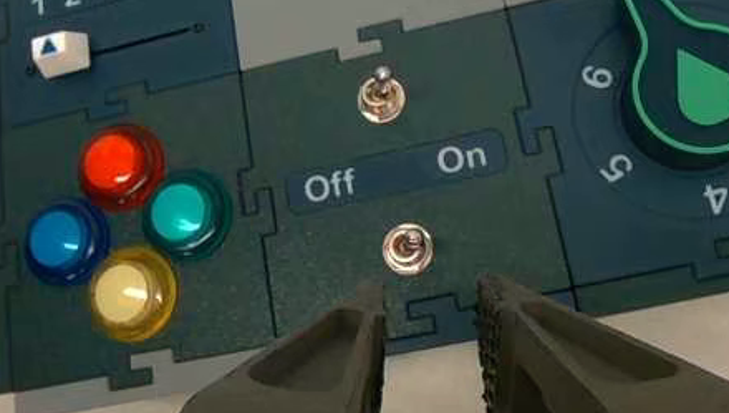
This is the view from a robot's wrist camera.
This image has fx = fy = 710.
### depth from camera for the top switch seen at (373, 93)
roughly 10.1 inches

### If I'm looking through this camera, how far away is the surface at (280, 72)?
roughly 10.6 inches

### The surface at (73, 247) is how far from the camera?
roughly 10.4 inches

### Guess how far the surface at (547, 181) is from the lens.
roughly 9.5 inches

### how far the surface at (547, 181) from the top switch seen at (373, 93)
roughly 2.8 inches

